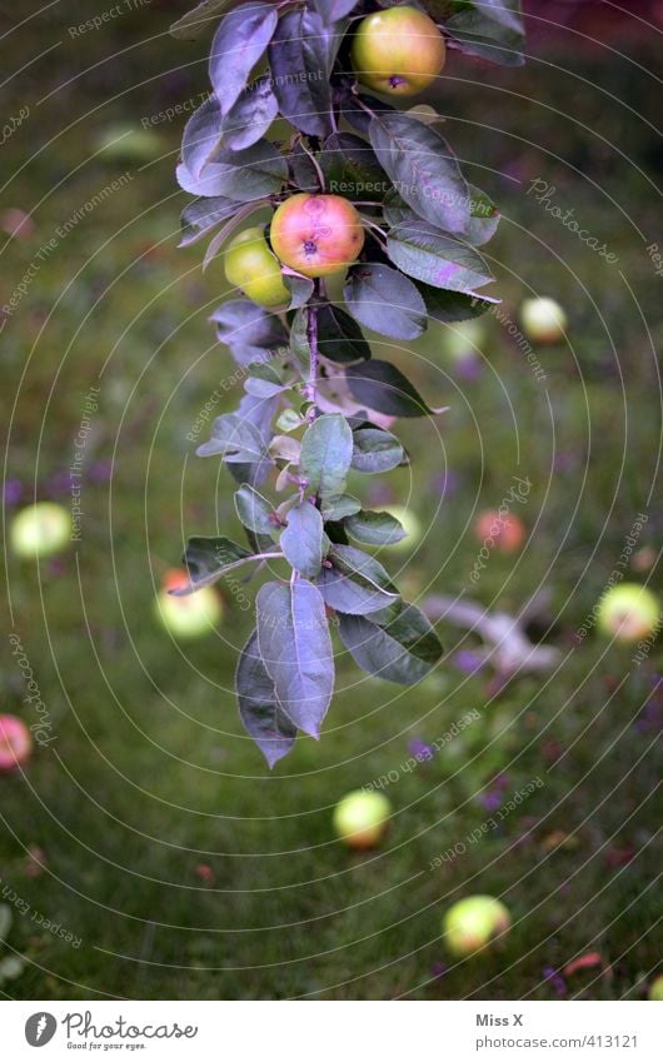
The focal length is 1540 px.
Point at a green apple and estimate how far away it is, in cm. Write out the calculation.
Location: (398, 51)
Opposite edges: (350, 54), (445, 48)
Size in pixels = √((445 - 350)² + (54 - 48)²) = 95 px
Physical size ≈ 5.6 cm
Distance = focal length · physical size / size in pixels = 1540 · 5.6 / 95 = 90.8 cm
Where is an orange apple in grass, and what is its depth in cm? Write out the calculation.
Location: (317, 234)
Opposite edges: (270, 227), (363, 240)
Size in pixels = √((363 - 270)² + (240 - 227)²) = 94 px
Physical size ≈ 5.7 cm
Distance = focal length · physical size / size in pixels = 1540 · 5.7 / 94 = 93.4 cm
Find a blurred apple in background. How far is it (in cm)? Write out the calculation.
Location: (473, 923)
Opposite edges: (444, 941), (504, 906)
Size in pixels = √((504 - 444)² + (941 - 906)²) = 69 px
Physical size ≈ 5.9 cm
Distance = focal length · physical size / size in pixels = 1540 · 5.9 / 69 = 131.7 cm
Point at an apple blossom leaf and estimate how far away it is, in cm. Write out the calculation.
Location: (297, 651)
Opposite edges: (284, 583), (314, 737)
Size in pixels = √((314 - 284)² + (737 - 583)²) = 157 px
Physical size ≈ 9.7 cm
Distance = focal length · physical size / size in pixels = 1540 · 9.7 / 157 = 95.1 cm
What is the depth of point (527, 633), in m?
1.659
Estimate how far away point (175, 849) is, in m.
1.414
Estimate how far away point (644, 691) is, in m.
1.513
